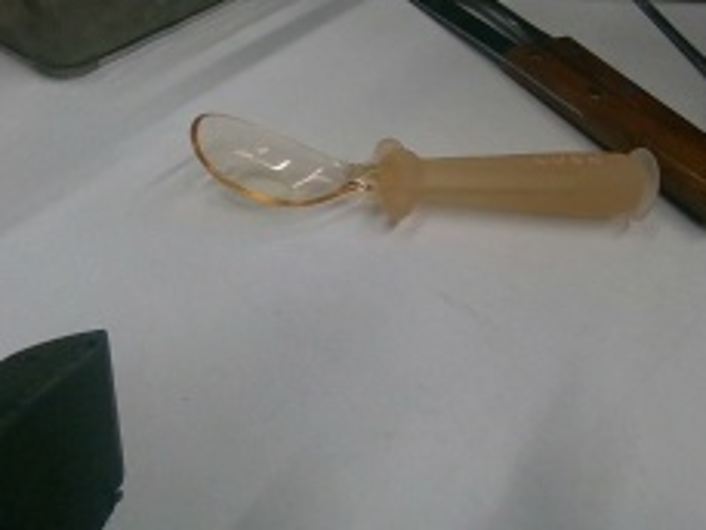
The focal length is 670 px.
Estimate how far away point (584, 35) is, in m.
0.273
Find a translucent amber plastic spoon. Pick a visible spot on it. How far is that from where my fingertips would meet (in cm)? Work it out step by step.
Where the fingertips would meet: at (443, 346), depth ~ 11.2 cm
Translucent amber plastic spoon: at (587, 183), depth ~ 18.7 cm
Forward = object depth - fingertip depth = 18.7 - 11.2 = 7.5 cm
Right of the fingertips ~ 4.8 cm
Down from the fingertips ~ -4.1 cm
Total distance = sqrt(forward**2 + right**2 + down**2) = sqrt(7.5**2 + 4.8**2 + (-4.1)**2) = 9.8 cm
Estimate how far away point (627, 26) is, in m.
0.285
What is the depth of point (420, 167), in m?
0.184
